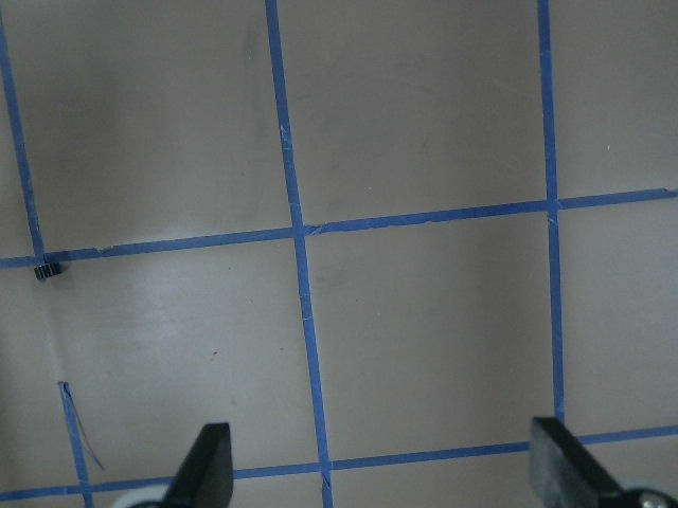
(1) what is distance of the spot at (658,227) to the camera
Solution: 18.3 inches
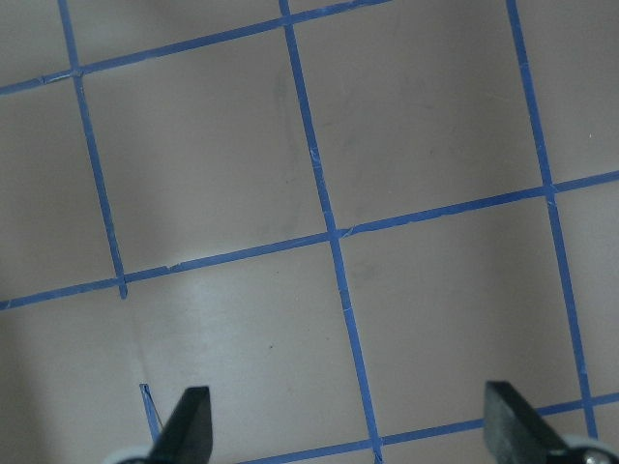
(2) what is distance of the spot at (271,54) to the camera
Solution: 19.4 inches
